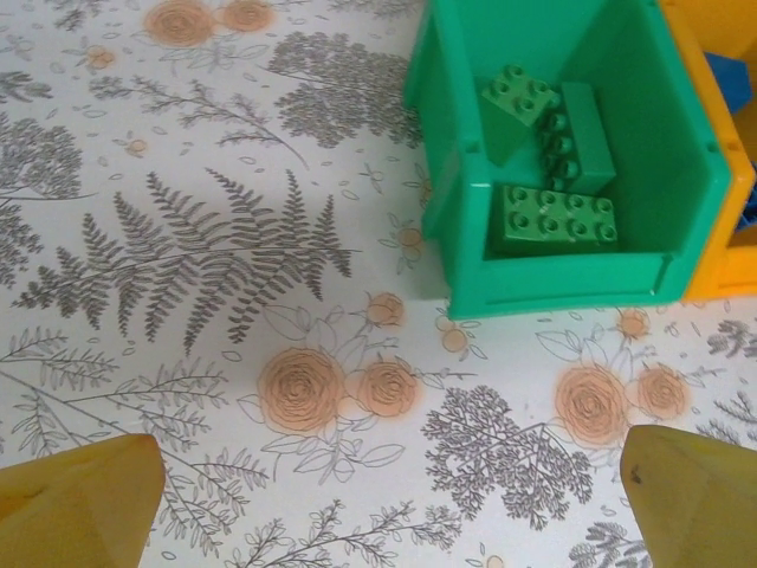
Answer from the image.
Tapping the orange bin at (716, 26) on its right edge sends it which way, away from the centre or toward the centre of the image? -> Toward the centre
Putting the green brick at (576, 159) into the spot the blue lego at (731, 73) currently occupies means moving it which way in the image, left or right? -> Right
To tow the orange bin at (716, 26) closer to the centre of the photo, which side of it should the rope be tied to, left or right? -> Left
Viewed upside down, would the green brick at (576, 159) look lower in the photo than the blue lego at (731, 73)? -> No
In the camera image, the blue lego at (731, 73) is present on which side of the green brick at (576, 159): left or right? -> Right
